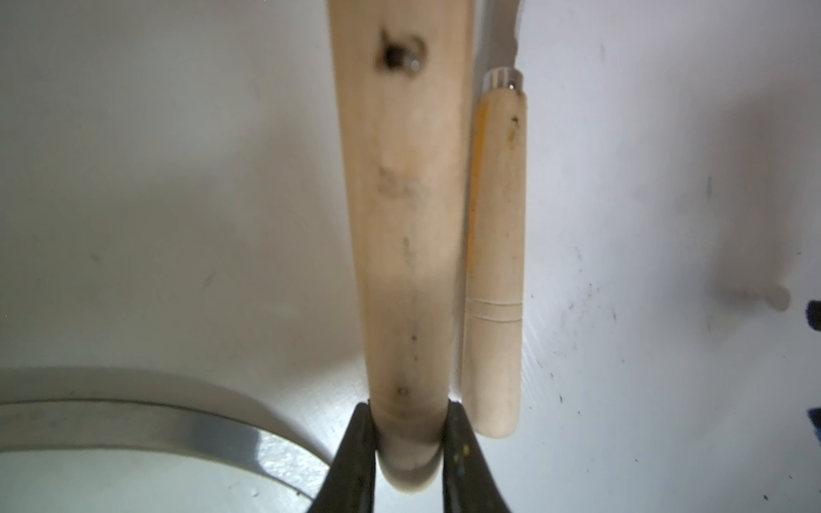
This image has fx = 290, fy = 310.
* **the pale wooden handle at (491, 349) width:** 2.2 cm
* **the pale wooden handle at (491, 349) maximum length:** 13.1 cm
